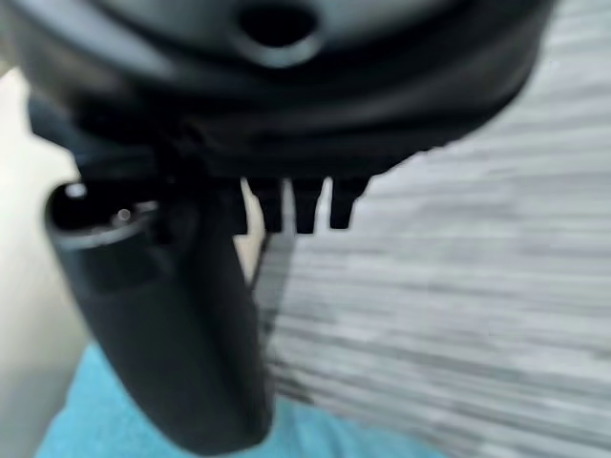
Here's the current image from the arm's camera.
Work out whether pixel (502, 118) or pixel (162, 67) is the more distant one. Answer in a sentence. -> Comparing how far pixel (502, 118) and pixel (162, 67) are from the camera, the farther is pixel (502, 118).
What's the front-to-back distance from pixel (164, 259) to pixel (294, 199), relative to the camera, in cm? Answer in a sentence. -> From the viewpoint, pixel (294, 199) is farther than pixel (164, 259) by approximately 6.0 centimetres.
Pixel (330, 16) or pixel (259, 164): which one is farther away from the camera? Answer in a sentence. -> Of pixel (330, 16) and pixel (259, 164), the one with the larger depth is pixel (259, 164).
